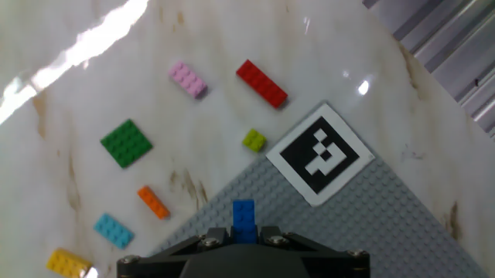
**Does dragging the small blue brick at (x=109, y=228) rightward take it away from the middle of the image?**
No.

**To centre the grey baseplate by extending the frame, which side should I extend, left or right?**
Right.

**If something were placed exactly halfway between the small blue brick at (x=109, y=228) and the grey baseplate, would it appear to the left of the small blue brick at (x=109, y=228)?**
No.

